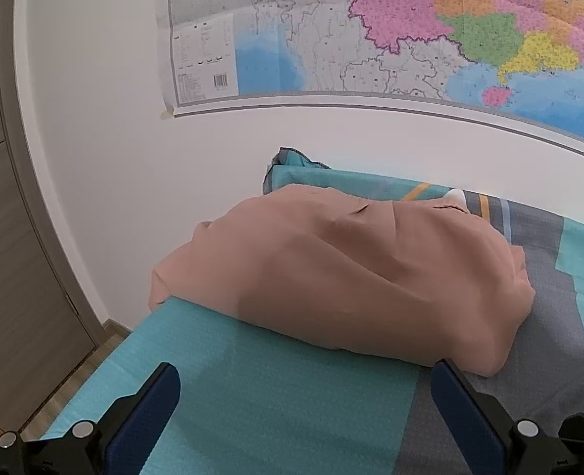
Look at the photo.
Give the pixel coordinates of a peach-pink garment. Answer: column 343, row 277
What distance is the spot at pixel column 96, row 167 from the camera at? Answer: approximately 670 mm
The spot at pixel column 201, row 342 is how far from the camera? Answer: approximately 235 mm
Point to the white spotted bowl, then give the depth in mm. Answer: I can't answer that: there isn't a white spotted bowl in the photo.
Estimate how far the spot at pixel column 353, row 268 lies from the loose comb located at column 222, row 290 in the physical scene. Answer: No loose comb in view, so I can't say.
